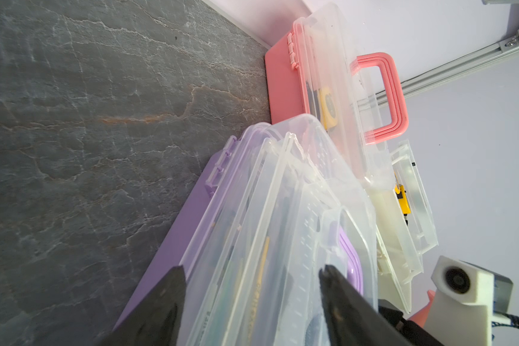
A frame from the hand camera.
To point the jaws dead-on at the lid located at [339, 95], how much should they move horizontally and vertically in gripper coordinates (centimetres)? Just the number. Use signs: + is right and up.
12.0, 4.2
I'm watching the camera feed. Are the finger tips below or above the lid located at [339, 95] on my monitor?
below
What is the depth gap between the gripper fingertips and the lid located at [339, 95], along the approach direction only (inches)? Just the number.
8.5
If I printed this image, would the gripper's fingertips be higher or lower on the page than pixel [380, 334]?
higher
